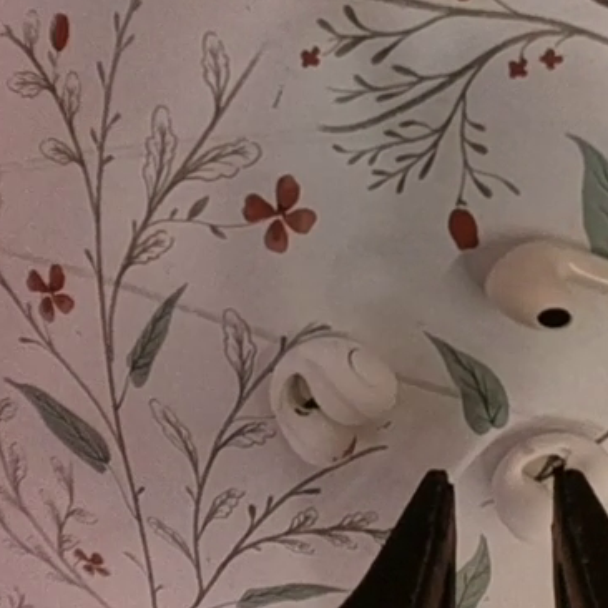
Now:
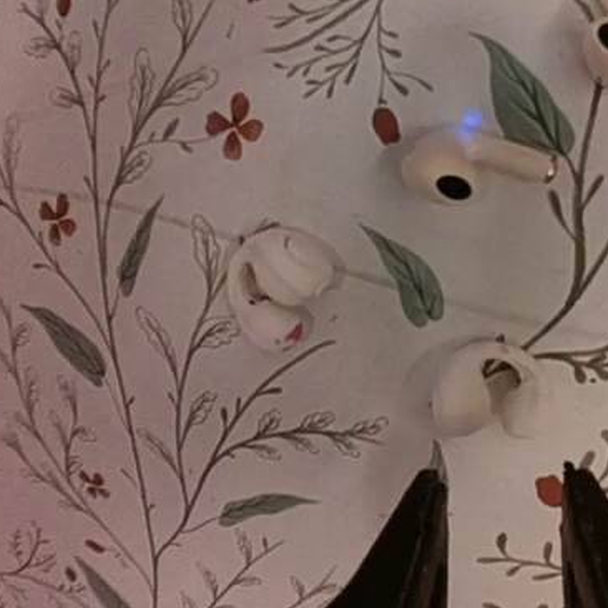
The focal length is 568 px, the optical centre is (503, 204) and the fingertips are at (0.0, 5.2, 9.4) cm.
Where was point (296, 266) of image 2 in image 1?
[362, 386]
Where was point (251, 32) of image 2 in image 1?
[305, 104]
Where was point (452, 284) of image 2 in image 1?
[519, 393]
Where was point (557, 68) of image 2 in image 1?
out of view
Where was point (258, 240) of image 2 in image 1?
[311, 349]
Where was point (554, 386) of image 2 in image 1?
[606, 483]
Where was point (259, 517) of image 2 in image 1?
[284, 603]
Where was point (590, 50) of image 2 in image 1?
out of view
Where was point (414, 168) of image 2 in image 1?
[508, 292]
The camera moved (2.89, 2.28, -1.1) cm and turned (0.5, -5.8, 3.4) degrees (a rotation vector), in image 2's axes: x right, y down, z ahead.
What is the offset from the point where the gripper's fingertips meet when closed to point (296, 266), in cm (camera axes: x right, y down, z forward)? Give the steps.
Match in image 1: (362, 386)
Lens distortion: noticeable, but triangulation still works here
Without the rotation = (362, 386) rotated by (-0.5, 5.8, -3.4) degrees = (432, 394)
Shift in x = 432 − 296 = 136 px
Pixels from centre = 432 − 503 = -71 px
Depth = (focal length × move right − pixels from centre × move ahead) ÷ shift = (568 × 2.89 − (-71) × (-1.1)) ÷ 136 = (1641.52 − 78.1) ÷ 136 = 1563.42 ÷ 136 = 11.5 cm
Right of the camera ≈ -4.4 cm
Down from the camera ≈ 1.3 cm
Offset = (right, down, depth) − fingertips = (-4.4, 1.3, 11.5) − (0.0, 5.2, 9.4) = (-4.4, -3.9, 2.1) cm
Between the fingers? no
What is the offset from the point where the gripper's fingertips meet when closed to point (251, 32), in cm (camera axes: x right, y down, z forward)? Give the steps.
Match in image 1: (305, 104)
Lens distortion: too large to triangulate
Estimated depth ≈ 11.5 cm
Right of the camera ≈ -5.7 cm
Down from the camera ≈ -3.9 cm
Offset = (right, down, depth) − fingertips = (-5.7, -3.9, 11.5) − (0.0, 5.2, 9.4) = (-5.7, -9.1, 2.1) cm
Between the fingers? no
